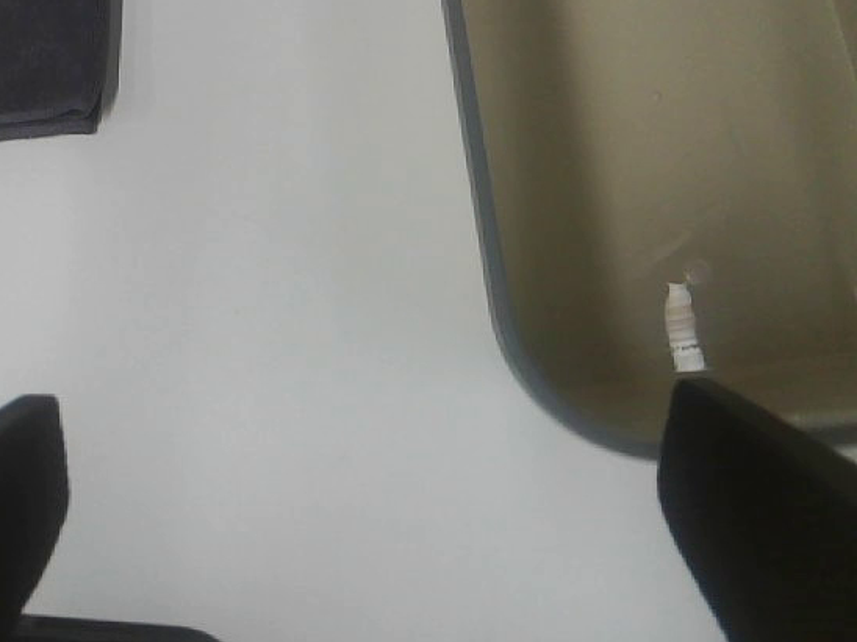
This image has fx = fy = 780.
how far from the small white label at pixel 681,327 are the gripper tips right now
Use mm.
357
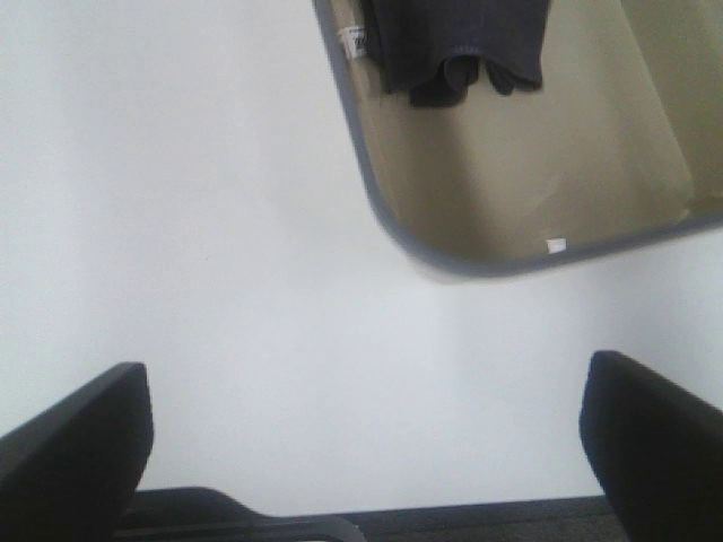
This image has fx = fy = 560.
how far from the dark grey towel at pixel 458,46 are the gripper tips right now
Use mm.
323
